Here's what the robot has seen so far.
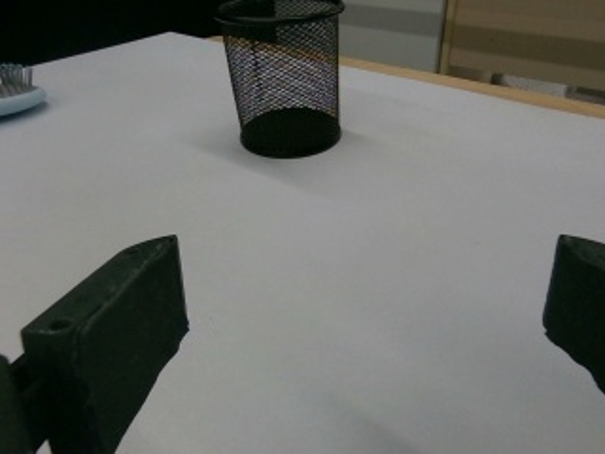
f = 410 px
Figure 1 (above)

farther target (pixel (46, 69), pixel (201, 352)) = pixel (46, 69)
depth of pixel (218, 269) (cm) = 21.9
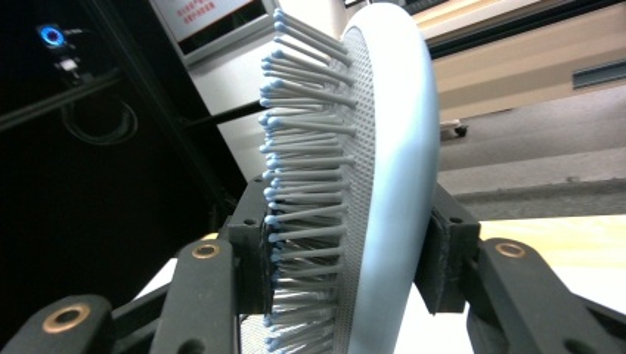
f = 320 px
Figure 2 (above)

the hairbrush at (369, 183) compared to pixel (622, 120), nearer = hairbrush at (369, 183)
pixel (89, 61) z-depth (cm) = 126.8
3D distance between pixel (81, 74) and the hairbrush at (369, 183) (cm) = 154.7
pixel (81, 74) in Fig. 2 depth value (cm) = 125.1
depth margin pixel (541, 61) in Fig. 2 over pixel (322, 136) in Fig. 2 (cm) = 100.5
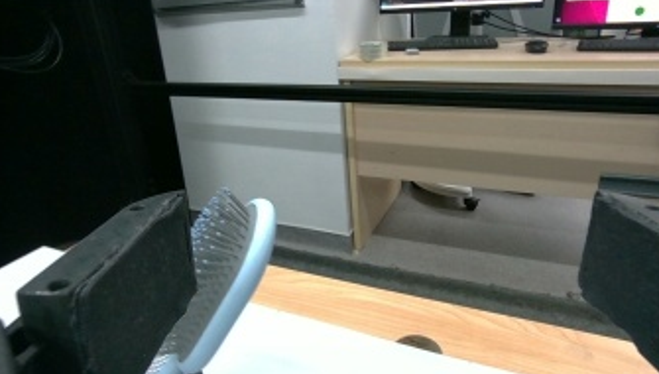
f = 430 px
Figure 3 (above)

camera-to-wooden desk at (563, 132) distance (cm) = 120.8
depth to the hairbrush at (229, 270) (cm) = 22.8
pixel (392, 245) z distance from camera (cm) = 172.1
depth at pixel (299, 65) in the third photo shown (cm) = 143.8
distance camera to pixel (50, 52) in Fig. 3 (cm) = 137.8
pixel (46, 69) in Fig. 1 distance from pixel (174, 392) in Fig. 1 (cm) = 53.8
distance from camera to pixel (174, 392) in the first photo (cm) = 16.4
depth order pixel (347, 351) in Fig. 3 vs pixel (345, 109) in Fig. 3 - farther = pixel (345, 109) in Fig. 3
